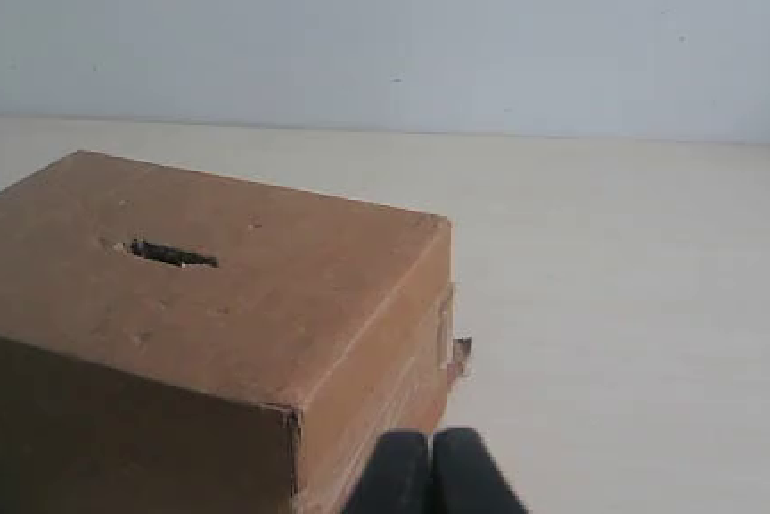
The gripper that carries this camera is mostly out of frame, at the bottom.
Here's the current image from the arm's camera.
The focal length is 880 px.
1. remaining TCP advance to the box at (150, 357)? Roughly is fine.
16 cm
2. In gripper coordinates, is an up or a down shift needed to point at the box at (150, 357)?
down
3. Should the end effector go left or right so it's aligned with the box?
left
